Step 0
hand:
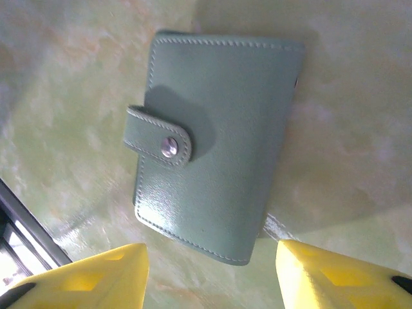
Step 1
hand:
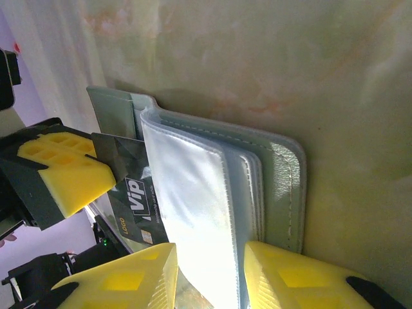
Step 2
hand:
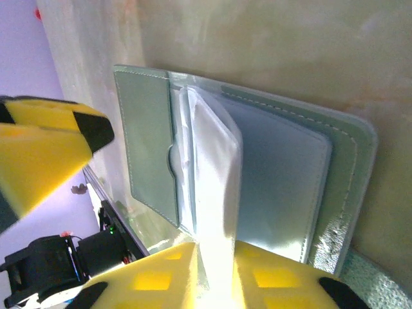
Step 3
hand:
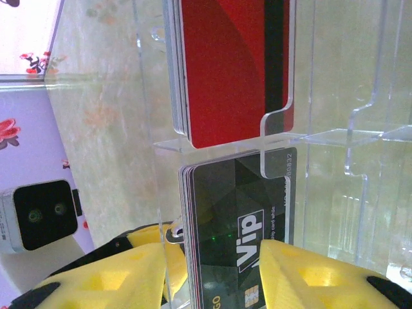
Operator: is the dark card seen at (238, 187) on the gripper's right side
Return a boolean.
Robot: True
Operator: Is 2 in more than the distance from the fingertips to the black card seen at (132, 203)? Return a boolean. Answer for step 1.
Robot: False
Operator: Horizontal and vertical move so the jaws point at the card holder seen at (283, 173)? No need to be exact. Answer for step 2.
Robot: Roughly 1 in to the right and 1 in up.
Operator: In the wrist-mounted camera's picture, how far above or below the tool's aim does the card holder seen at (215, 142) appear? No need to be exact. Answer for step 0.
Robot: You need 1 in up.
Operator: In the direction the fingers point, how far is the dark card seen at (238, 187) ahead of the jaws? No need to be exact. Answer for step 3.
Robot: 1 in in the pointing direction.
